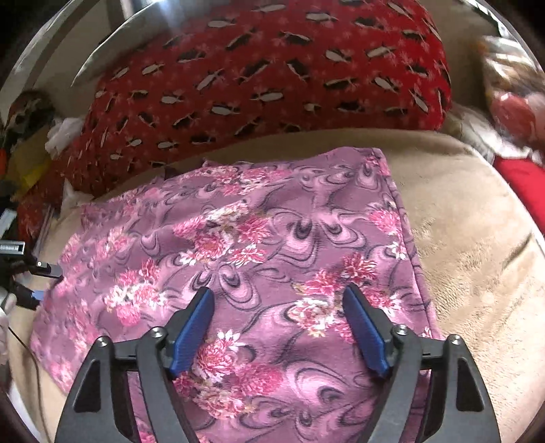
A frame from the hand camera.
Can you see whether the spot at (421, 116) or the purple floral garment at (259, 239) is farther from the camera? The spot at (421, 116) is the more distant one.
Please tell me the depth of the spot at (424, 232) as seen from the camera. I'd estimate 12.9 cm.
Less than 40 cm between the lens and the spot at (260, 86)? yes
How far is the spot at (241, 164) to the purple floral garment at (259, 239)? It comes to 11.6 cm.
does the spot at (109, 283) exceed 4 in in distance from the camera yes
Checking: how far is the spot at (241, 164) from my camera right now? Around 22.0 cm.
